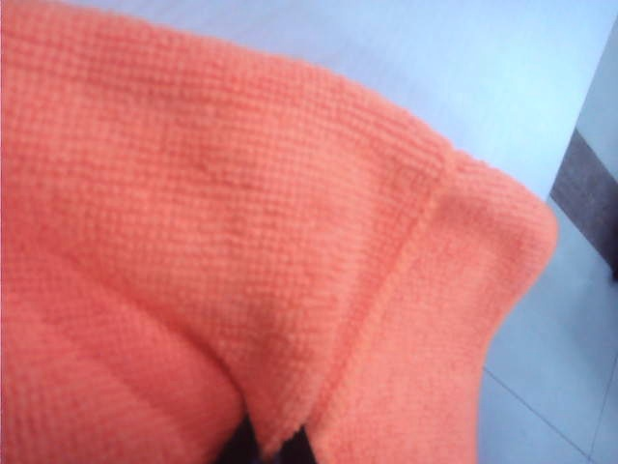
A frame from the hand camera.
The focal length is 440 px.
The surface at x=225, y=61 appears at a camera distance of 9 centimetres.
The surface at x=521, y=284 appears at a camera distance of 12 centimetres.
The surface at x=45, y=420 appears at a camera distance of 8 centimetres.
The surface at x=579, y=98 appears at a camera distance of 18 centimetres.
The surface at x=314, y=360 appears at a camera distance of 9 centimetres.
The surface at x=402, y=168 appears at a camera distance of 10 centimetres.
